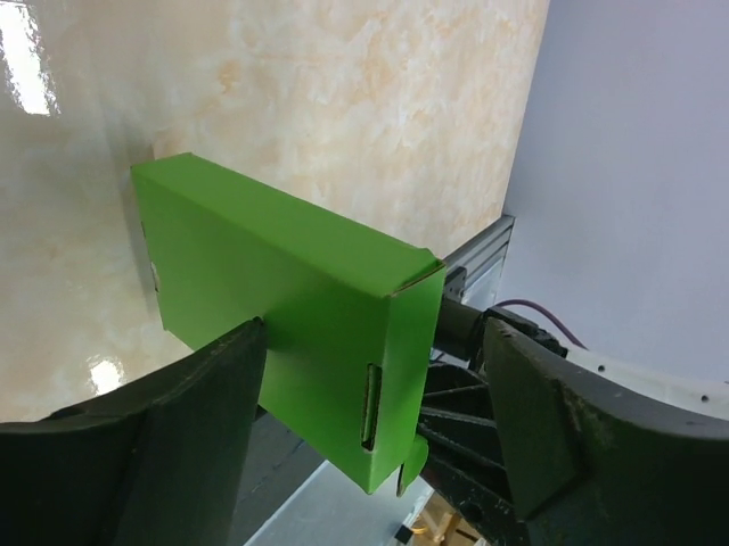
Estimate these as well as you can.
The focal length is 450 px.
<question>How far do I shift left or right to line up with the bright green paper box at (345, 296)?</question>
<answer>Left: 0.3 in</answer>
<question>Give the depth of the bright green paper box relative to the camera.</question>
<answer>4.7 in</answer>
